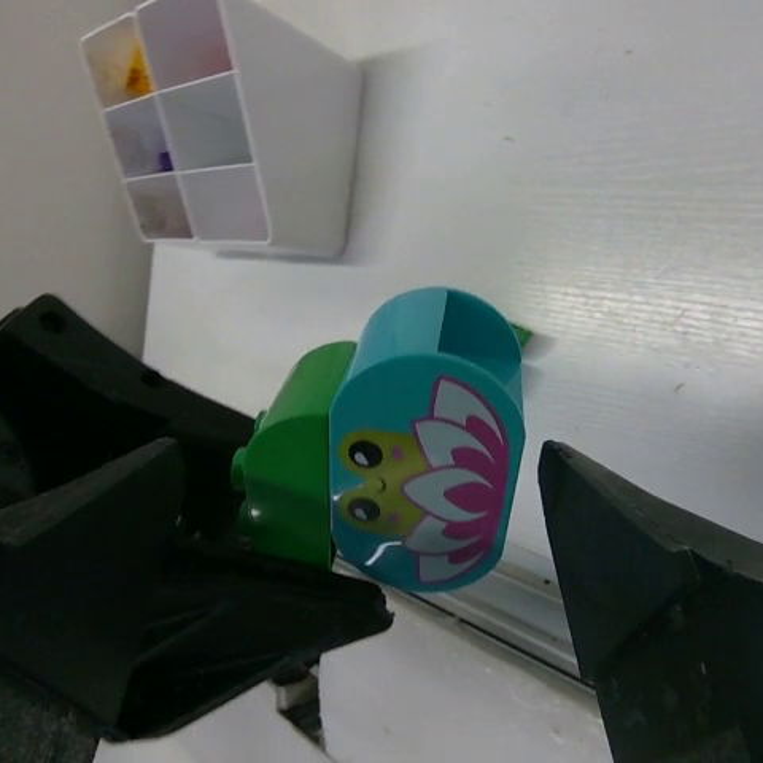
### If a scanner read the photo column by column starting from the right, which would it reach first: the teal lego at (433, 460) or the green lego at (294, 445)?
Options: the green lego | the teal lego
the teal lego

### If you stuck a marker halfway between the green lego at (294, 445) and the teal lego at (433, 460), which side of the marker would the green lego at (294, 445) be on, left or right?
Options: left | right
left

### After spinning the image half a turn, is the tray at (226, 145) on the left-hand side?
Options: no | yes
no

